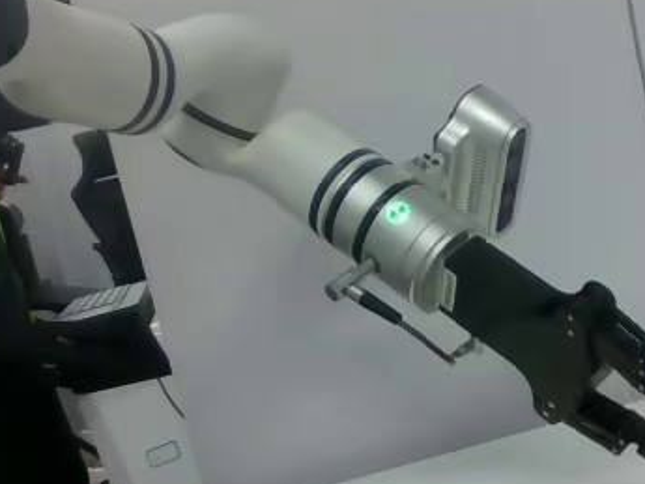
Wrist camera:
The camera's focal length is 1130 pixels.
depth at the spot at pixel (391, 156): 84.1 centimeters.
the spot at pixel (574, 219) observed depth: 85.5 centimeters.
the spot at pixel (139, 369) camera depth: 182.8 centimeters.
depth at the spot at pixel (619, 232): 85.8 centimeters.
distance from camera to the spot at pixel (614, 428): 57.1 centimeters.
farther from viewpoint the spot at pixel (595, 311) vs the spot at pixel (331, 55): The spot at pixel (331, 55).
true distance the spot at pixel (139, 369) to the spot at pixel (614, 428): 133.7 centimeters.
